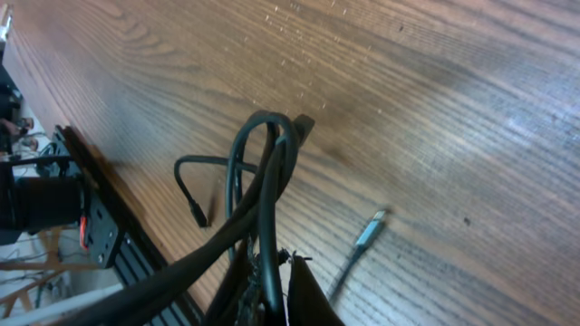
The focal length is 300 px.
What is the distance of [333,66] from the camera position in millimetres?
218

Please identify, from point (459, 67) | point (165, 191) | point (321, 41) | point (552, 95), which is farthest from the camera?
point (165, 191)

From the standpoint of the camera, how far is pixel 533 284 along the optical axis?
0.154m

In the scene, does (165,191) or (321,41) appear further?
(165,191)

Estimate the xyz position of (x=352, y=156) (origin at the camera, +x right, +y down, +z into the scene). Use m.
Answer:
(0.046, -0.004, 0.209)

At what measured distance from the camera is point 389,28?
196 mm

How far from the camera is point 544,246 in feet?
0.498

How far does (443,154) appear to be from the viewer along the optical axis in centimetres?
17.8

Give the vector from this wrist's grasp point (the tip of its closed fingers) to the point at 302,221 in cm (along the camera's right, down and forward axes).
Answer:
(1.1, 1.2, 13.6)

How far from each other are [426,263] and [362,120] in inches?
3.96

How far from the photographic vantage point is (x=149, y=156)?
1.136 ft

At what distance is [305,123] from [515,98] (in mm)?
130

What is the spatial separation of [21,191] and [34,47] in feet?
1.329

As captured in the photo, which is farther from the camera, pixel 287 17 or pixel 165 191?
pixel 165 191

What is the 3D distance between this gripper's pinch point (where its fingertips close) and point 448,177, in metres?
0.129

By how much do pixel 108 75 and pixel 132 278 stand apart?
0.270m

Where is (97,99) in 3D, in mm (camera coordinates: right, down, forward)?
(-273, -89, 418)

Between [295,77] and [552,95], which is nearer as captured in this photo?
[552,95]

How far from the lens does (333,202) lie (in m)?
0.217

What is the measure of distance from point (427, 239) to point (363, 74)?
11.7 cm

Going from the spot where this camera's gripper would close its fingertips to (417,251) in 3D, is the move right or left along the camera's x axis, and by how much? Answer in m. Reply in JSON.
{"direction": "right", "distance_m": 0.082}

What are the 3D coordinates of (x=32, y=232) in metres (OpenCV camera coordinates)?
(-0.289, 0.080, 0.329)

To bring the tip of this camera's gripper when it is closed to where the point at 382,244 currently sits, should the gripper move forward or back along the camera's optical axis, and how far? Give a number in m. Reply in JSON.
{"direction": "forward", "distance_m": 0.102}

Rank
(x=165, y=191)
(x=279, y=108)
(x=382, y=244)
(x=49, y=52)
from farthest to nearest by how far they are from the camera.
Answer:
1. (x=49, y=52)
2. (x=165, y=191)
3. (x=279, y=108)
4. (x=382, y=244)

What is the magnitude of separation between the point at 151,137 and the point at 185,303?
0.187m

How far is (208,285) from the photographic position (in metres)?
0.288

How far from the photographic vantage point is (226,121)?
278 millimetres
